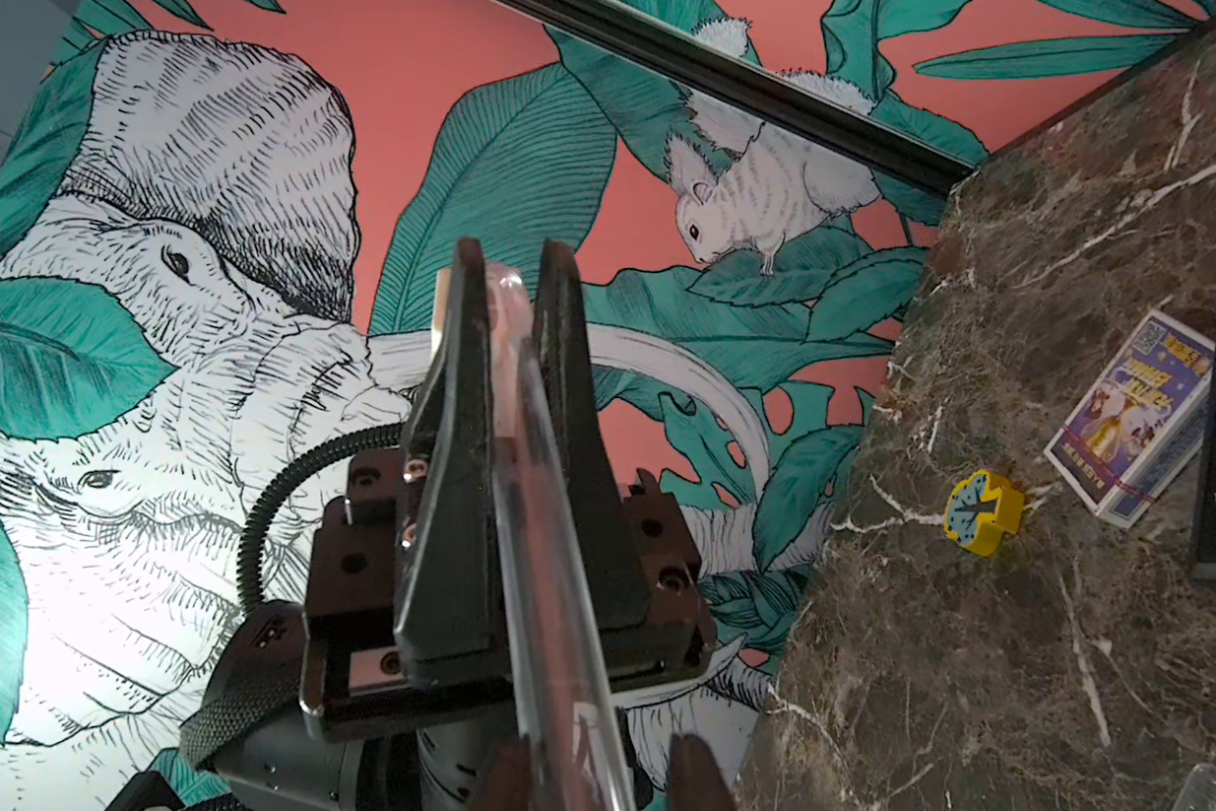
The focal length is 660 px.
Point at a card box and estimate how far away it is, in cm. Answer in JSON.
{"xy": [1131, 421], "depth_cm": 32.7}
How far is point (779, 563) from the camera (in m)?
0.704
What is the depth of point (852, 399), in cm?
71.5
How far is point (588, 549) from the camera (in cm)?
14.2
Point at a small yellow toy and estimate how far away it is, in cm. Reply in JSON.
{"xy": [984, 514], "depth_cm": 41.3}
